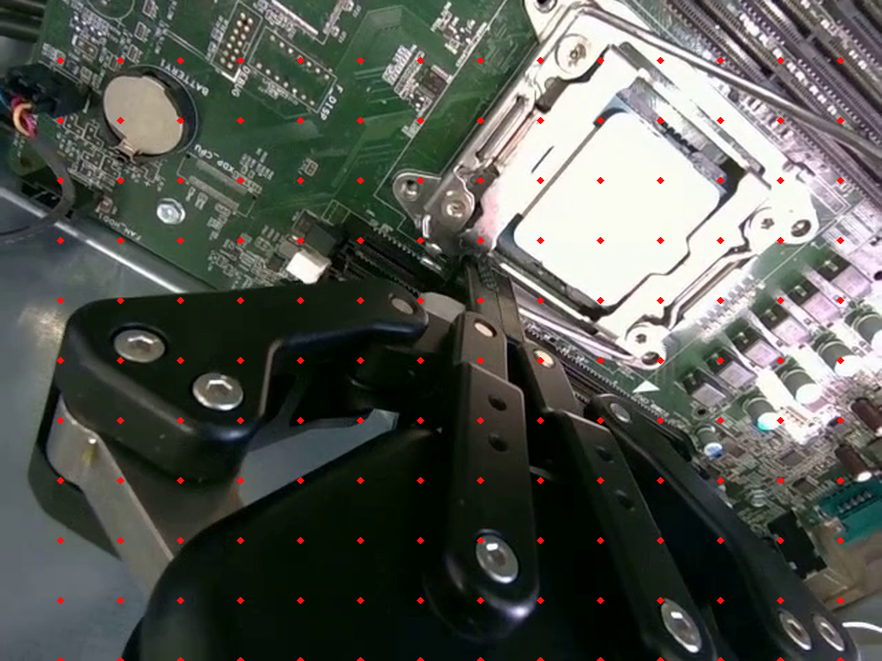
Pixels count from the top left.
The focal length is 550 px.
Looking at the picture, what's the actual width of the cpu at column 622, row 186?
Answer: 4 cm
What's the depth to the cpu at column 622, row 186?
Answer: 14 cm
